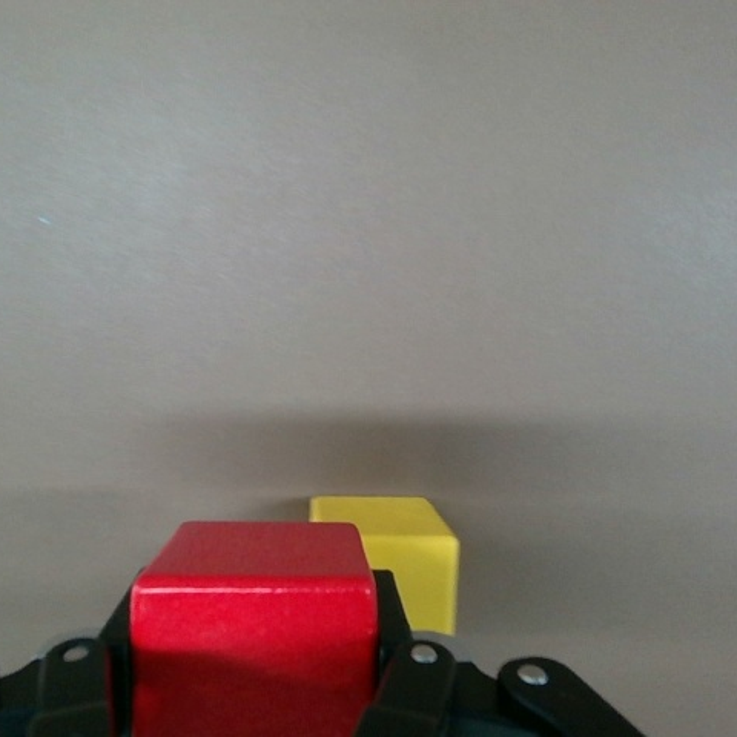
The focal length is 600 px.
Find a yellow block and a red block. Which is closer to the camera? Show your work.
Yellow block: pixel (409, 541), depth ≈ 20.7 cm
Red block: pixel (255, 613), depth ≈ 11.8 cm
Compare the depths: 11.8 < 20.7
Closer to the camera: red block
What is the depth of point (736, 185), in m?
0.24
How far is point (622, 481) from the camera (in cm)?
25.8
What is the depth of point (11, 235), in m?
0.24
